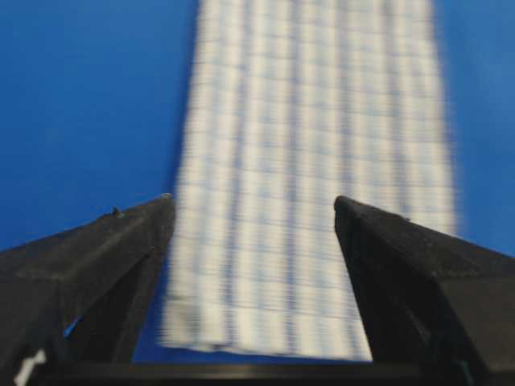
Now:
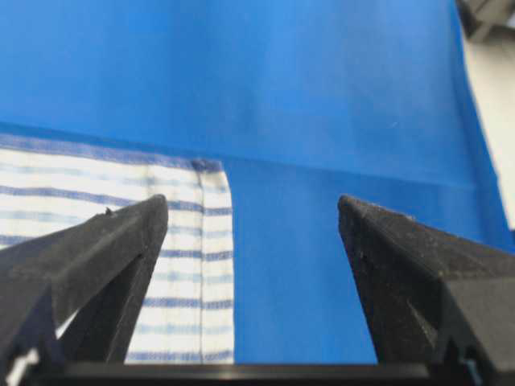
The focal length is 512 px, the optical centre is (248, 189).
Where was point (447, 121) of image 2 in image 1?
out of view
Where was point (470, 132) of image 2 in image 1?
out of view
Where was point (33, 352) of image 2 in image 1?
on the gripper
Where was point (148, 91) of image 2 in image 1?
out of view
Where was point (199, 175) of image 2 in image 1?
out of view
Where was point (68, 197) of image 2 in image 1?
out of view
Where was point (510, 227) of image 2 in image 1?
out of view
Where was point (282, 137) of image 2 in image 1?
out of view
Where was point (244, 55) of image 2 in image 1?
out of view
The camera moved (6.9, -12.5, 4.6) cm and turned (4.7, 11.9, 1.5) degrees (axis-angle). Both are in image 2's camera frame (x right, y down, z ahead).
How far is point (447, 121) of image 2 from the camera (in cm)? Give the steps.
In image 1: out of view, so can't triangulate
Depth by eye ≈ 39.0 cm
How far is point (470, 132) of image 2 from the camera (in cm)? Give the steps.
In image 1: out of view, so can't triangulate
Depth by eye ≈ 38.8 cm
